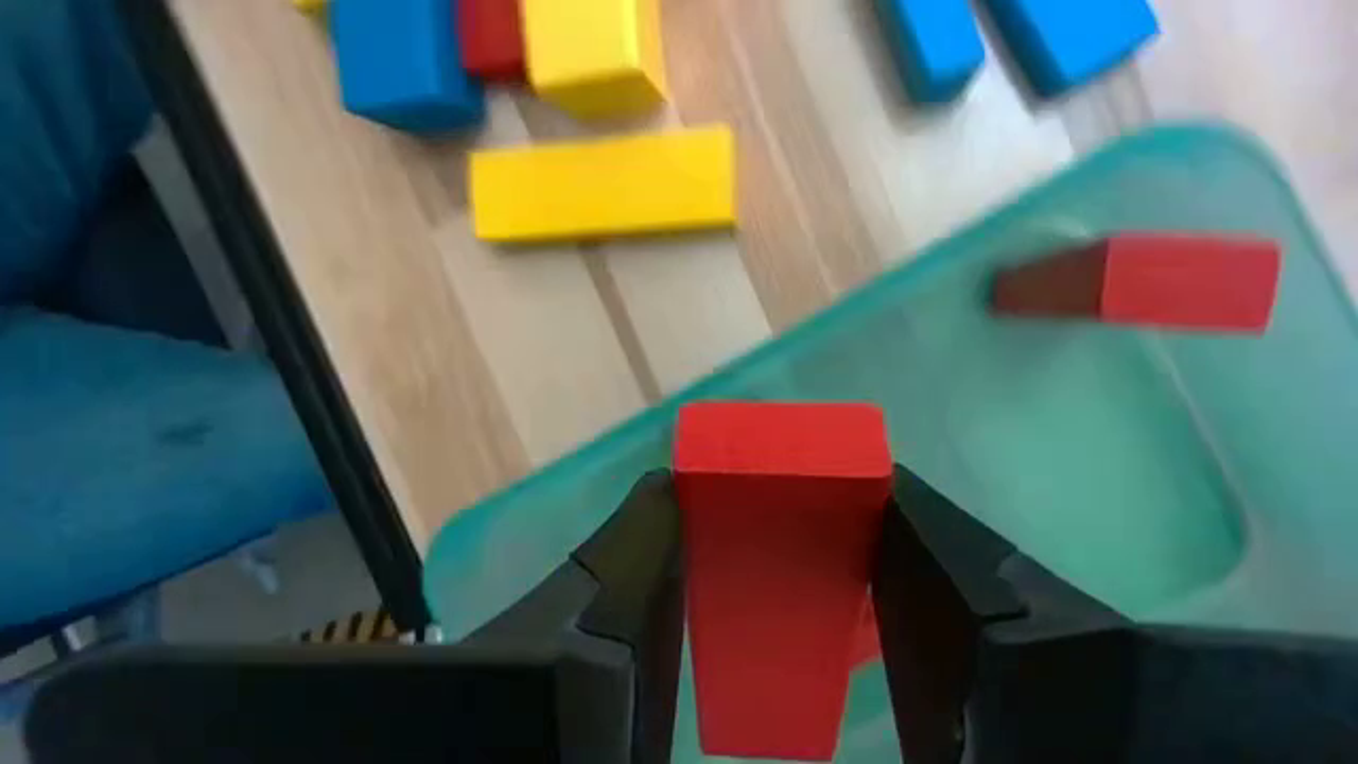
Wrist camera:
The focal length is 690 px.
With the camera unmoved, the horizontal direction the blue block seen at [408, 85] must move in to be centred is right.
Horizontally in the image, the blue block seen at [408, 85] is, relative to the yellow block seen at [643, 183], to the left.
